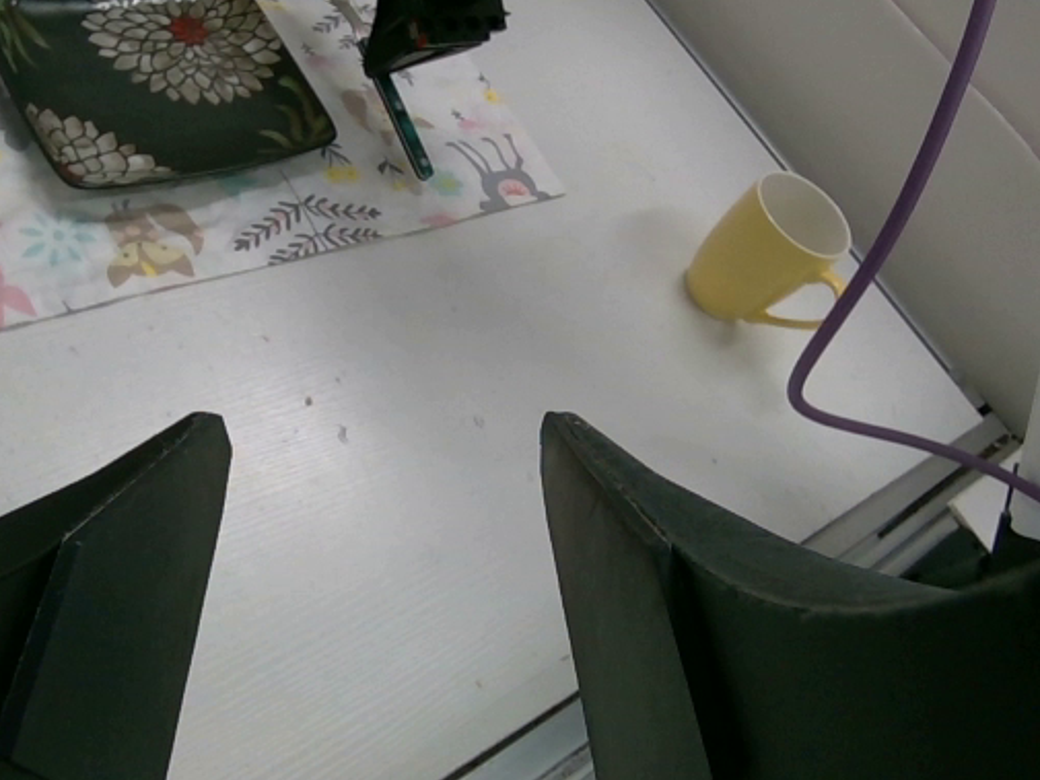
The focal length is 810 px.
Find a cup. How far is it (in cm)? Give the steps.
Position in the image: (779, 243)
Edge pixels: (734, 320), (824, 194)
Apparent size = √((824 - 734)² + (320 - 194)²) = 155 px
Real size ≈ 11.1 cm
Depth = focal length · real size / apparent size = 810 · 11.1 / 155 = 58.0 cm
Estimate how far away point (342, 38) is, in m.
0.644
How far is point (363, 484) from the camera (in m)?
0.452
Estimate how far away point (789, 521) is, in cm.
55.2
